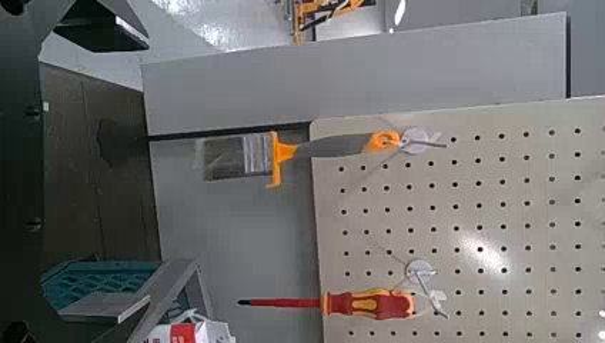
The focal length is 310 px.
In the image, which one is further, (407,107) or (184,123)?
(184,123)

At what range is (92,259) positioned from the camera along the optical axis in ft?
1.211

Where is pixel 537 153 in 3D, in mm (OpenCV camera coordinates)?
(290, -27, 383)

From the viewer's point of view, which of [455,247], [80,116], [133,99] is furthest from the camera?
[133,99]

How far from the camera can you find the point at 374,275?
424mm

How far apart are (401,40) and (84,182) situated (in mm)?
440

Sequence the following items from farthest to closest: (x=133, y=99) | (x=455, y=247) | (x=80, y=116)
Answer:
(x=133, y=99)
(x=455, y=247)
(x=80, y=116)

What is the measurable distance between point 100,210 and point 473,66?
1.692 feet

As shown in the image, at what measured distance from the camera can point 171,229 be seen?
1.609 ft

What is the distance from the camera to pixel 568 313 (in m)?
0.395

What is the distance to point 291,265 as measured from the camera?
0.467 m

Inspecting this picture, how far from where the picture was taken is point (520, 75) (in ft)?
1.315

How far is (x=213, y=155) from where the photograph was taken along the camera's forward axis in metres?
0.365

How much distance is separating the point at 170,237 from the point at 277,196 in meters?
0.190

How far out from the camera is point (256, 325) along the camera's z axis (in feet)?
1.593

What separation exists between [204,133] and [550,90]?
0.467 metres

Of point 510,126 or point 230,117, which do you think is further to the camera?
point 230,117

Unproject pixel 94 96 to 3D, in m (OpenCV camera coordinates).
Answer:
(-0.266, -0.100, 0.390)

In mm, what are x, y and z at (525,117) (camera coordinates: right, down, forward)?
(275, -71, 381)

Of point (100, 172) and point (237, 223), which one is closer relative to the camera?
point (100, 172)

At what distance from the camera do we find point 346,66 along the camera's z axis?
0.429 m

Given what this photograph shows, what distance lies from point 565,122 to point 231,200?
0.452 metres

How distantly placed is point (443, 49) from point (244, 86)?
0.277 meters
